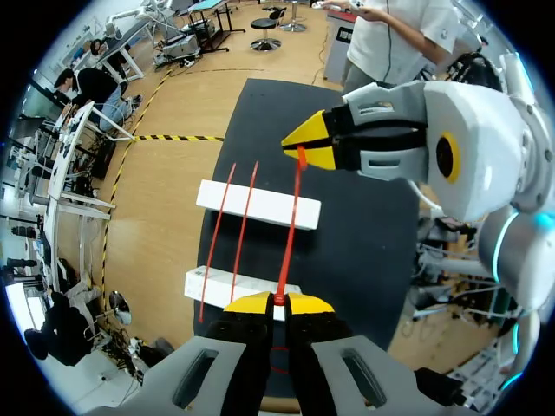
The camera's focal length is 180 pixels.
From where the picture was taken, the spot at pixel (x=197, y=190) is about 1285 mm away.
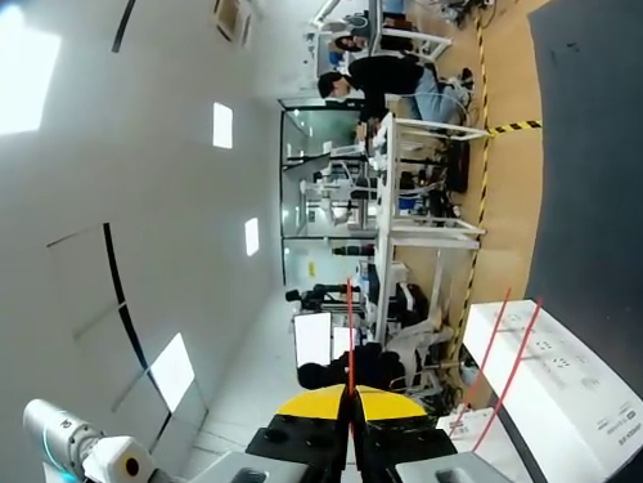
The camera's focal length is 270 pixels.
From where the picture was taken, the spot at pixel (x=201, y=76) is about 2529 mm away.
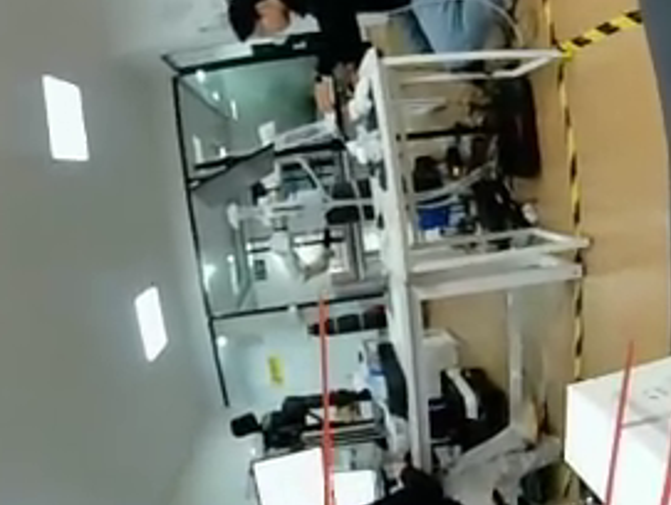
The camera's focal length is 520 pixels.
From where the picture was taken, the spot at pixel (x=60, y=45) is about 3226 mm away.
